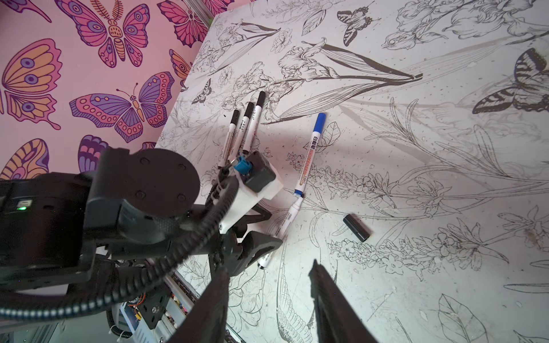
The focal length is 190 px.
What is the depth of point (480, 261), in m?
0.19
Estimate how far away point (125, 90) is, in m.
0.59
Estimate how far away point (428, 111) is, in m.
0.26
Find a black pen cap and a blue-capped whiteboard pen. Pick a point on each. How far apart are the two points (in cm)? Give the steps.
Black pen cap: at (237, 112), depth ≈ 44.8 cm
Blue-capped whiteboard pen: at (319, 125), depth ≈ 32.6 cm
Difference in the image plane ≈ 16.6 cm
Depth difference = 44.8 - 32.6 = 12.2 cm
Straight-line distance = sqrt(difference in the image plane^2 + depth difference^2) = sqrt(16.6^2 + 12.2^2) = 20.6 cm
